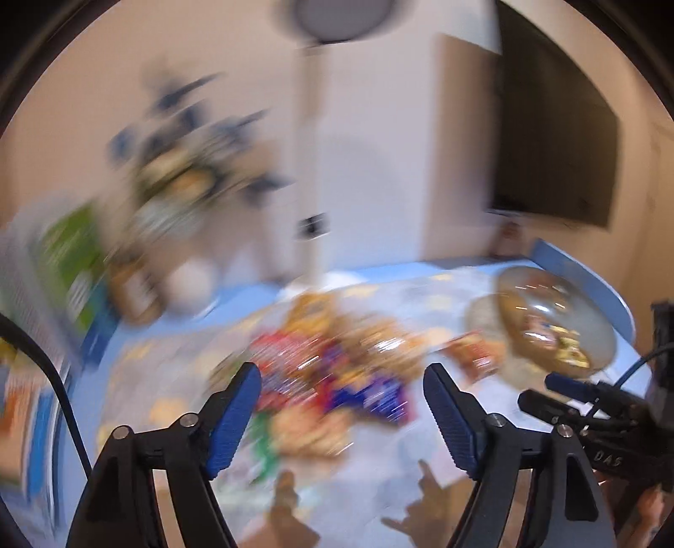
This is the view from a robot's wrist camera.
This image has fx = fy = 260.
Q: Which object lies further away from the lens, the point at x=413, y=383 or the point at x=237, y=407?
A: The point at x=413, y=383.
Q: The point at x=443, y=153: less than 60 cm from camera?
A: Yes.
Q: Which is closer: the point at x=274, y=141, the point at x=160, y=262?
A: The point at x=274, y=141.
